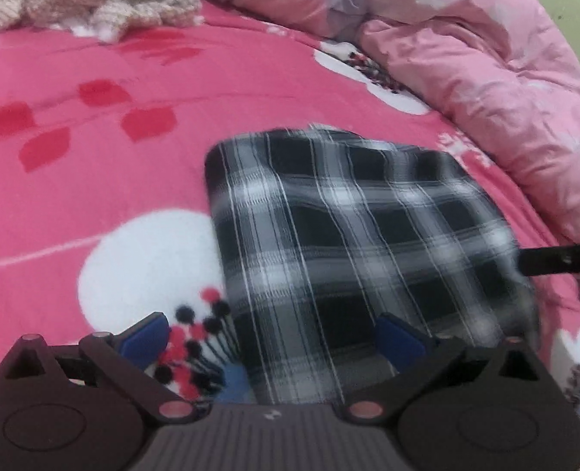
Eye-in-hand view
For this image, determine the depth of pixel (479, 176). 35.2 centimetres from the camera.
Range to pixel (164, 174)? About 21.1 centimetres from the camera.
At what distance from the camera does pixel (462, 281) appear? Somewhere near 19.7 centimetres.
